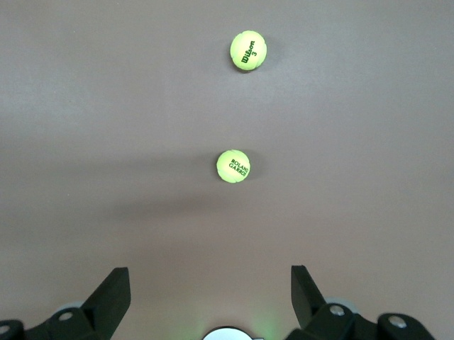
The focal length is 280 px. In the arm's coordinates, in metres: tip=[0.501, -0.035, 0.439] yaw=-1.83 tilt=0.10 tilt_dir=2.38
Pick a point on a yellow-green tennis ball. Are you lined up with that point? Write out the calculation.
Yellow-green tennis ball: pixel (234, 166)
Spot straight below the gripper: (230, 161)
Error right in the image: about 0.008 m
Error up in the image: about -0.009 m
Image right, in the arm's axes = (cos(yaw), sin(yaw)) = (cos(-1.83), sin(-1.83)) = (-0.256, -0.967)
Image up, in the arm's axes = (-sin(yaw), cos(yaw)) = (0.967, -0.256)
Move = error right * image right + error up * image up = 0.008 * (-0.256, -0.967) + (-0.009) * (0.967, -0.256) = (-0.011, -0.005) m
Target = tip + move = (0.501, -0.035) + (-0.011, -0.005) = (0.490, -0.040) m
Distance to move = sqrt((-0.011)^2 + (-0.005)^2) = 0.012 m
Lined up (within 0.02 m)? 0.012 < 0.02, so yes
